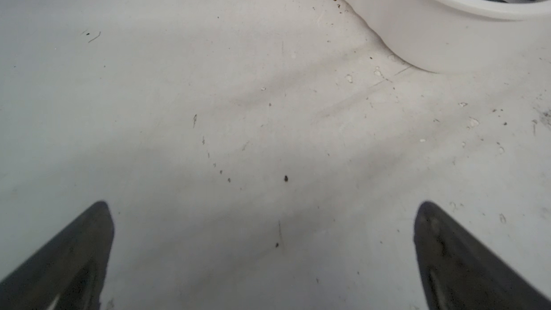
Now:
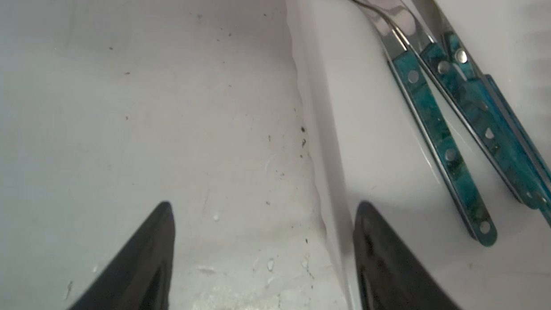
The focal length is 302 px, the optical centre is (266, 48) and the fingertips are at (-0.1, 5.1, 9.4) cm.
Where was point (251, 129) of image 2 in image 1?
[300, 6]
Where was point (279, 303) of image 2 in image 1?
[371, 104]
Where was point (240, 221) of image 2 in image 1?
[313, 55]
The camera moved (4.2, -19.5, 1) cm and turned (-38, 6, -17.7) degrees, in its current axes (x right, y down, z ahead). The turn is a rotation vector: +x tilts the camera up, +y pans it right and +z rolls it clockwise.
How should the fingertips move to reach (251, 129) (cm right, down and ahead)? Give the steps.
Match in image 1: (300, 6)
Lens distortion: small
Corrected for the turn = (300, 6) rotated by (38, -6, 17.7) degrees = (330, -242)
Disparity in y = -242 − 129 = -371 px
Pixels from centre = -242 − 48 = -290 px
Depth = (focal length × move down − pixels from centre × move ahead) / disparity = (302 × (-19.5) − (-290) × 1) / (-371) = (-5889 − (-290)) / (-371) = -5599 / (-371) = 15.1 cm
Right of the camera ≈ -0.8 cm
Down from the camera ≈ 3.8 cm
Offset = (right, down, depth) − fingertips = (-0.8, 3.8, 15.1) − (-0.1, 5.1, 9.4) = (-0.7, -1.3, 5.7) cm
Would the fingertips close on that exact spot? no
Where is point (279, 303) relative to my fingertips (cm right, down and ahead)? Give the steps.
Match in image 1: (371, 104)
Lens distortion: small
Corrected for the turn = (371, 104) rotated by (38, -6, 17.7) degrees = (352, -76)
Disparity in y = -76 − 303 = -379 px
Pixels from centre = -76 − 48 = -124 px
Depth = (focal length × move down − pixels from centre × move ahead) / disparity = (302 × (-19.5) − (-124) × 1) / (-379) = (-5889 − (-124)) / (-379) = -5765 / (-379) = 15.2 cm
Right of the camera ≈ 0.7 cm
Down from the camera ≈ 12.0 cm
Offset = (right, down, depth) − fingertips = (0.7, 12.0, 15.2) − (-0.1, 5.1, 9.4) = (0.8, 6.9, 5.8) cm
Would the fingertips close on that exact spot? no
